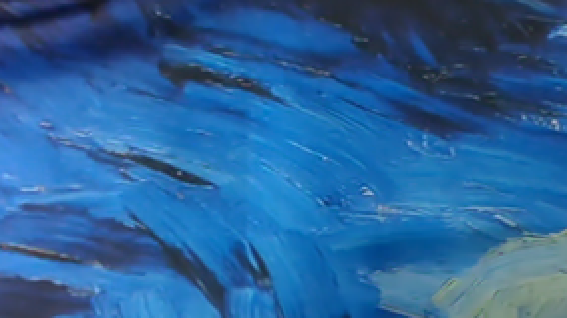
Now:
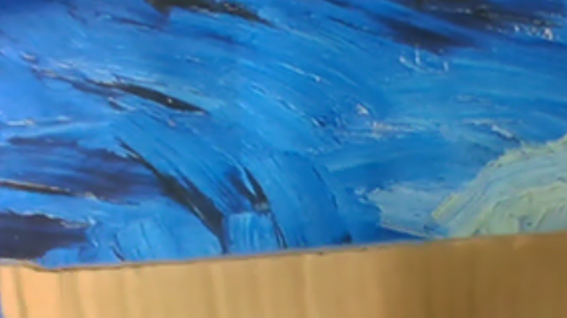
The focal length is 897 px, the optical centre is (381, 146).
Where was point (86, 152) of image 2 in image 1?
[95, 220]
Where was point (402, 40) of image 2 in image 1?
[411, 124]
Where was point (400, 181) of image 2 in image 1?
[402, 264]
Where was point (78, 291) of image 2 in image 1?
out of view
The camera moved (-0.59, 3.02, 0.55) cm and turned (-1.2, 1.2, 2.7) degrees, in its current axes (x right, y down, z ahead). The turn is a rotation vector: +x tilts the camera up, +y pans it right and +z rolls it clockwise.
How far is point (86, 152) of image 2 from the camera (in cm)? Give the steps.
Match in image 1: (95, 220)
Lens distortion: small
With the camera's turn undone = (95, 220) rotated by (1.2, -1.2, -2.7) degrees = (78, 215)
Shift in y = 215 - 152 = 63 px
Pixels from centre = 215 - 146 = 69 px
Depth = (focal length * move down - pixels from centre * move ahead) / shift = (897 * 3.02 - 69 * 0.55) / 63 = (2708.94 - 37.95) / 63 = 2670.99 / 63 = 42.4 cm
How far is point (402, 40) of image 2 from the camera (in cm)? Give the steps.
Match in image 1: (411, 124)
Lens distortion: small
With the camera's turn undone = (411, 124) rotated by (1.2, -1.2, -2.7) degrees = (391, 104)
Shift in y = 104 - 40 = 64 px
Pixels from centre = 104 - 146 = -42 px
Depth = (focal length * move down - pixels from centre * move ahead) / shift = (897 * 3.02 - (-42) * 0.55) / 64 = (2708.94 - (-23.1)) / 64 = 2732.04 / 64 = 42.7 cm
